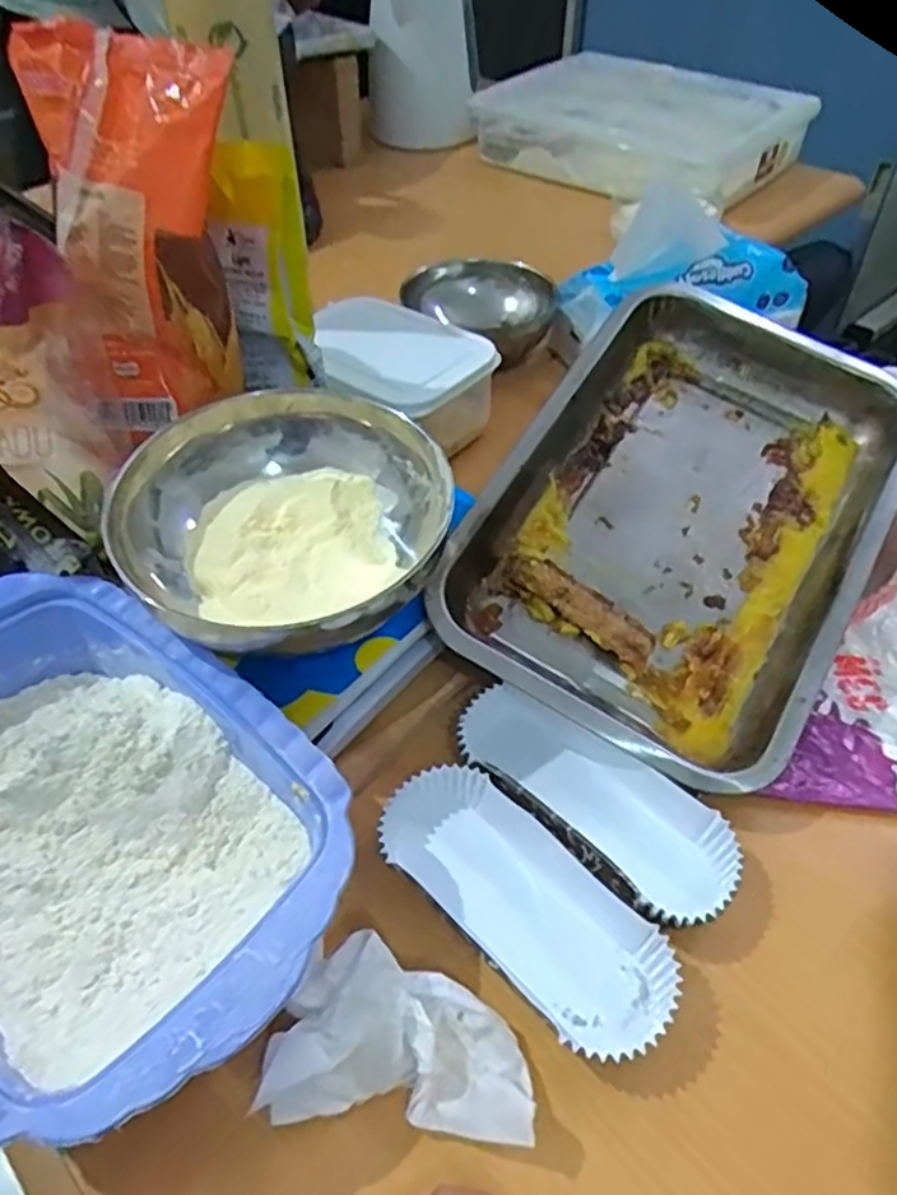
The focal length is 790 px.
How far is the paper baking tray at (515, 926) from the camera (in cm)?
36.0
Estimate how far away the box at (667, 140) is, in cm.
102.5
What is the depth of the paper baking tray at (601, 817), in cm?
38.8
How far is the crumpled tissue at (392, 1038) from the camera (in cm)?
31.2
